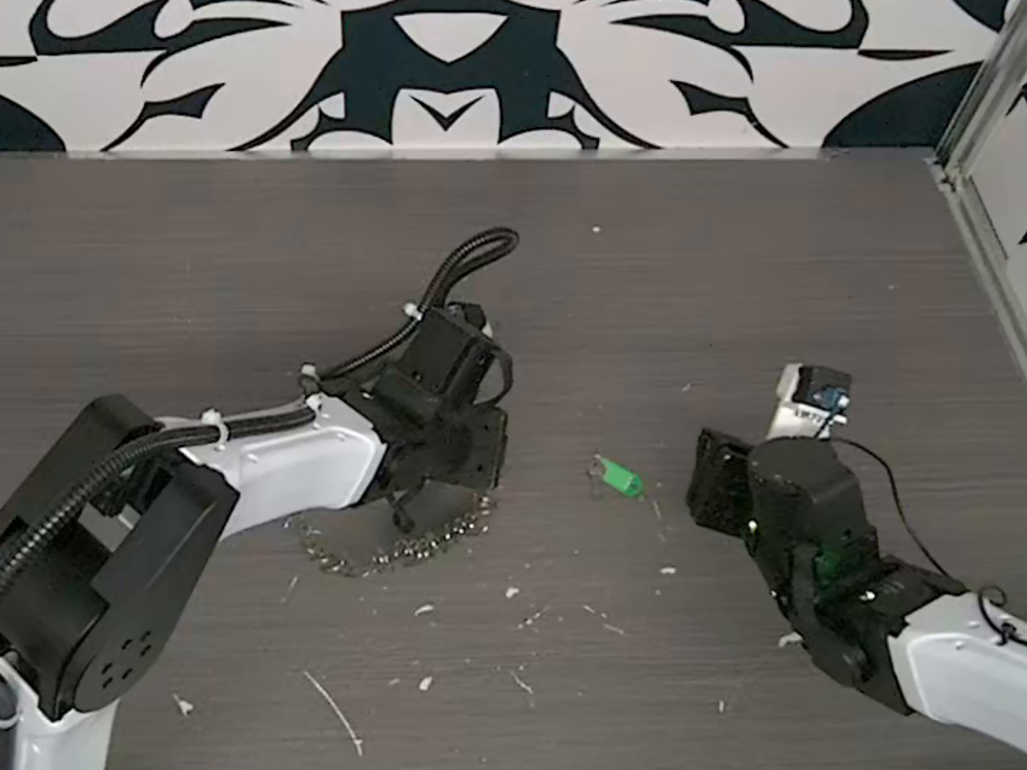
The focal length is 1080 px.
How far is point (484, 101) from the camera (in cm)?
124.1
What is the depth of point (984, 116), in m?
1.21
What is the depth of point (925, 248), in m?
1.23
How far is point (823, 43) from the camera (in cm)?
119.2
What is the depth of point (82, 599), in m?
0.50
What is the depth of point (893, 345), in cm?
113.1
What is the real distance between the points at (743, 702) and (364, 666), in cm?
30.2
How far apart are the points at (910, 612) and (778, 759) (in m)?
0.26
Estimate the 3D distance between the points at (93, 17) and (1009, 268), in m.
1.04
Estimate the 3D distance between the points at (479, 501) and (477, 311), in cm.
18.1
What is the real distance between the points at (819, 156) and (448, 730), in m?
0.81
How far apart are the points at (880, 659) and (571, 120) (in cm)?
74.9
